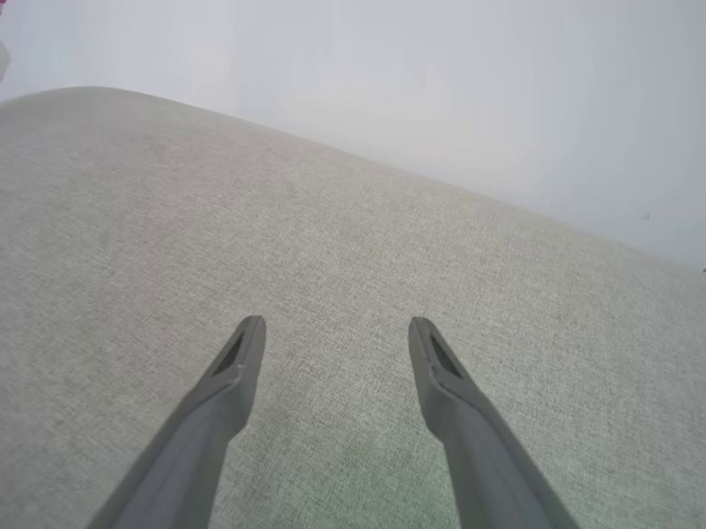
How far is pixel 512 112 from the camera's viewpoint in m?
0.481

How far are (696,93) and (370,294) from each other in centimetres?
45.8

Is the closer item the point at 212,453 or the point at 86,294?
the point at 212,453

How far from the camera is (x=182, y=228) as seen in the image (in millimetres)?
224

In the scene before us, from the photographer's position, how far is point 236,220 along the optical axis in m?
0.239

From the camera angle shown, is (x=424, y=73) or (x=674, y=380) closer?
(x=674, y=380)

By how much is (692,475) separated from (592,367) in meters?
0.056

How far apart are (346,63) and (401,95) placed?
86mm

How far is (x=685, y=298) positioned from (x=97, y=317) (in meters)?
0.362

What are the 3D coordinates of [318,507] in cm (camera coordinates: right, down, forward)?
(-1.2, 8.5, 12.6)

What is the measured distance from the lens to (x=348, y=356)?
6.74 inches

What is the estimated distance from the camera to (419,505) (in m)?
0.131

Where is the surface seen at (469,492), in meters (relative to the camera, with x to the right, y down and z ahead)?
(0.021, 0.042, 0.067)

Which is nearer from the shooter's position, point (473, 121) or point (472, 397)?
point (472, 397)

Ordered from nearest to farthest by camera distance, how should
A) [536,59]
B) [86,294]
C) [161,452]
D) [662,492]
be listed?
[161,452], [662,492], [86,294], [536,59]

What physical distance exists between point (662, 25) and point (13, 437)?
23.86 inches

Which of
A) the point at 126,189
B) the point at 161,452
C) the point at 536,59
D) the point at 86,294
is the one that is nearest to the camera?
the point at 161,452

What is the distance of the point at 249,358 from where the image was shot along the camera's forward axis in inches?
3.55

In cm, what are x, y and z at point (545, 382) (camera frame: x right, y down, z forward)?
(9.2, 5.6, 17.8)

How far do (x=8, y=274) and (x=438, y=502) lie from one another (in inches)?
9.38

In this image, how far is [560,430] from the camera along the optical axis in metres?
0.160

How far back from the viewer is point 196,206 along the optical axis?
0.806 feet

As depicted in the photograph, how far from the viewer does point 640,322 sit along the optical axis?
0.736 ft
